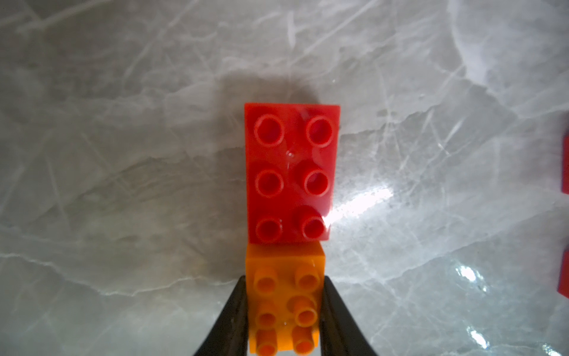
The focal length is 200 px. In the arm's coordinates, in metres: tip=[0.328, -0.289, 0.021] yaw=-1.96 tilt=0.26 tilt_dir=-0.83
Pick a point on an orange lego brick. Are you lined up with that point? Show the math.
Orange lego brick: pixel (283, 268)
Going straight down, the gripper lands at: (283, 289)
Offset right in the image: about -0.001 m
Offset up in the image: about 0.020 m
Image right, in the arm's axes = (cos(yaw), sin(yaw)) = (cos(-1.96), sin(-1.96)) = (-0.379, -0.925)
Image up, in the arm's axes = (-sin(yaw), cos(yaw)) = (0.925, -0.379)
Move = offset right * image right + offset up * image up = -0.001 * (-0.379, -0.925) + 0.020 * (0.925, -0.379) = (0.019, -0.007) m
Target = tip + move = (0.328, -0.289) + (0.019, -0.007) = (0.347, -0.296) m
Distance to move = sqrt(0.019^2 + (-0.007)^2) = 0.02025 m
Lined up (within 0.02 m)? 0.02025 >= 0.02, so no
